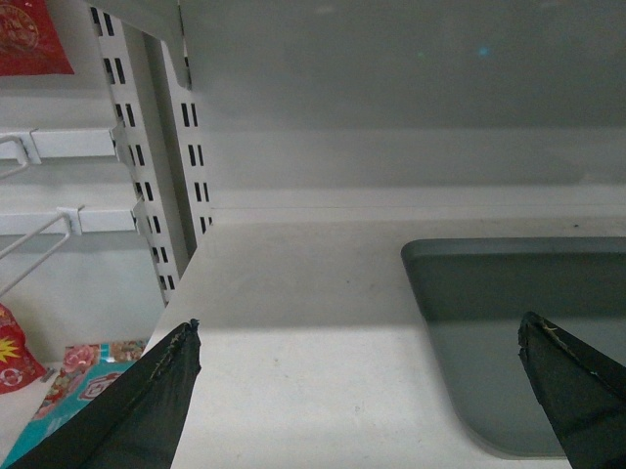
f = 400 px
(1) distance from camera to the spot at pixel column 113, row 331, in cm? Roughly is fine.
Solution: ~63 cm.
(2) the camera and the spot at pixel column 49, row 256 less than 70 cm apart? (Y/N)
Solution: Y.
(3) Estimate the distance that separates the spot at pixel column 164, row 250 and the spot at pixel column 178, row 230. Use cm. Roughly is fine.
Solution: ~4 cm.
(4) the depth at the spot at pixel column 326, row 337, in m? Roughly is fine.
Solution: ~0.34 m.
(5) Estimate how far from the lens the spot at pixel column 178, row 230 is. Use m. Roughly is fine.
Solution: ~0.56 m.
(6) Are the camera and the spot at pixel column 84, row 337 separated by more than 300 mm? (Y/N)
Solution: Y.
